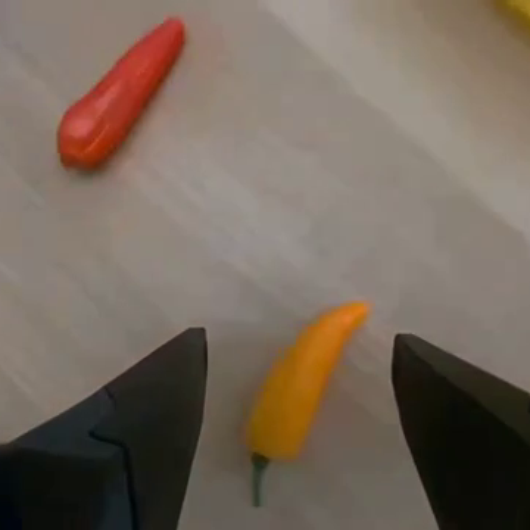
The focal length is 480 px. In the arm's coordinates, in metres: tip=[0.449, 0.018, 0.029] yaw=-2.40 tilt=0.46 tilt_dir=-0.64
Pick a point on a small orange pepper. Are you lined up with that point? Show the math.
Small orange pepper: pixel (301, 386)
Spot straight below the gripper: (305, 342)
Offset right in the picture ≈ -0.002 m
Offset up in the picture ≈ -0.012 m
Picture right, in the arm's axes = (cos(yaw), sin(yaw)) = (cos(-2.40), sin(-2.40)) = (-0.737, -0.675)
Picture up, in the arm's axes = (-sin(yaw), cos(yaw)) = (0.675, -0.737)
Move = offset right × picture right + offset up × picture up = -0.002 × (-0.737, -0.675) + (-0.012) × (0.675, -0.737) = (-0.007, 0.010) m
Target = tip + move = (0.449, 0.018) + (-0.007, 0.010) = (0.442, 0.028) m
Length of the move = √((-0.007)² + 0.010²) = 0.012 m
Lined up (within 0.02 m)? 0.012 < 0.02, so yes
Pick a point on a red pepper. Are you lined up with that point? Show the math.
Red pepper: pixel (118, 93)
Spot straight below the gripper: (305, 342)
Offset right in the picture ≈ -0.056 m
Offset up in the picture ≈ 0.073 m
Picture right, in the arm's axes = (cos(yaw), sin(yaw)) = (cos(-2.40), sin(-2.40)) = (-0.737, -0.675)
Picture up, in the arm's axes = (-sin(yaw), cos(yaw)) = (0.675, -0.737)
Move = offset right × picture right + offset up × picture up = -0.056 × (-0.737, -0.675) + 0.073 × (0.675, -0.737) = (0.091, -0.016) m
Target = tip + move = (0.449, 0.018) + (0.091, -0.016) = (0.540, 0.002) m
Length of the move = √(0.091² + (-0.016)²) = 0.092 m
Lined up (within 0.02 m)? 0.092 ≥ 0.02, so no
